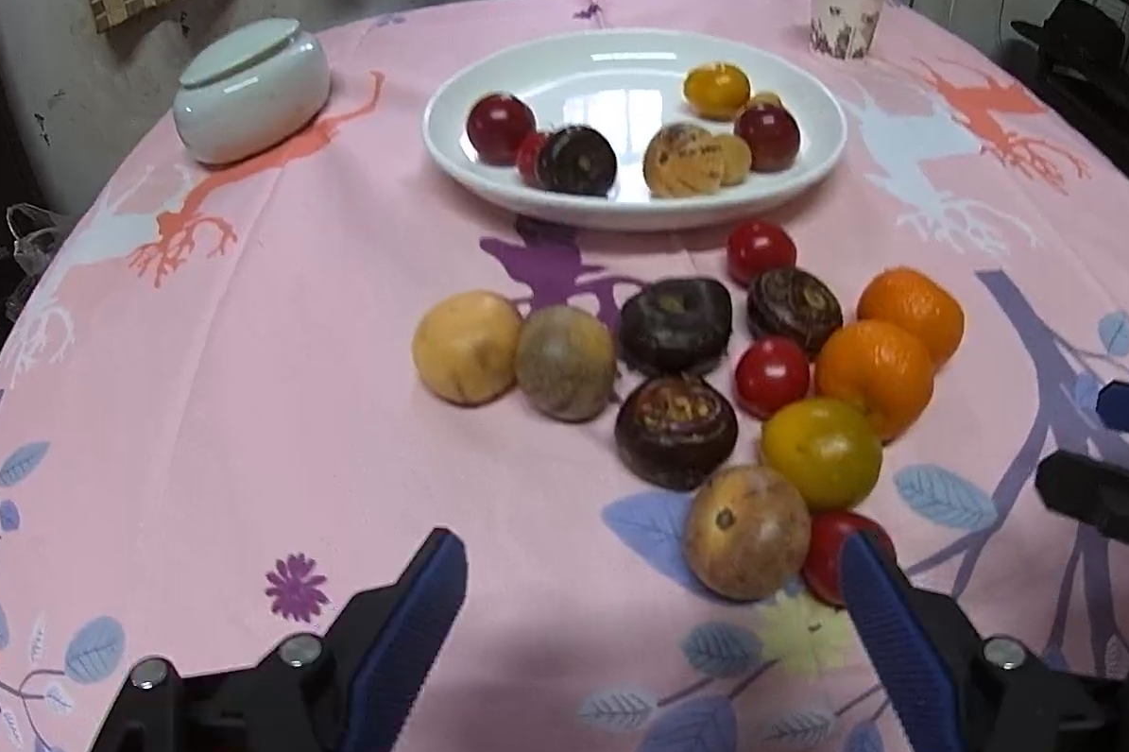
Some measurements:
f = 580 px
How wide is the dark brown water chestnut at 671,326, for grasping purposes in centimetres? about 4 cm
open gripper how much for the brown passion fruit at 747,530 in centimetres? about 4 cm
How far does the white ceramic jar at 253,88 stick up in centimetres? about 8 cm
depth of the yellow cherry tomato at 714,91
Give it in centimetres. about 33 cm
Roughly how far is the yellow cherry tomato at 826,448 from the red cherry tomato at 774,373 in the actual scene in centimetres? about 4 cm
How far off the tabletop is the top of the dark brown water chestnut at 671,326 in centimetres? about 2 cm
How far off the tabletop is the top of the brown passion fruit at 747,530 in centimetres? about 3 cm
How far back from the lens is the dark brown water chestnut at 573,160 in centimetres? about 26 cm
